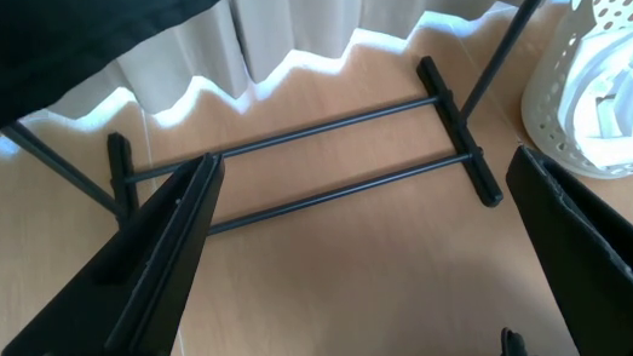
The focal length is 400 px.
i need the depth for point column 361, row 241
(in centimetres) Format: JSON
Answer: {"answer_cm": 81.6}
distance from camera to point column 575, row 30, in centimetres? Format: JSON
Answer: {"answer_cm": 68.6}
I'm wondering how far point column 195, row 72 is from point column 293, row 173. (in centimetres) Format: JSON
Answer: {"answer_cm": 33.8}
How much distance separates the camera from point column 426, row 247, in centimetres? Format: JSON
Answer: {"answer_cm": 80.6}
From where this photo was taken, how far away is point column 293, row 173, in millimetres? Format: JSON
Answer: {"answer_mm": 891}
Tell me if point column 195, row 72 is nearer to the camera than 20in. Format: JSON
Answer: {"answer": false}
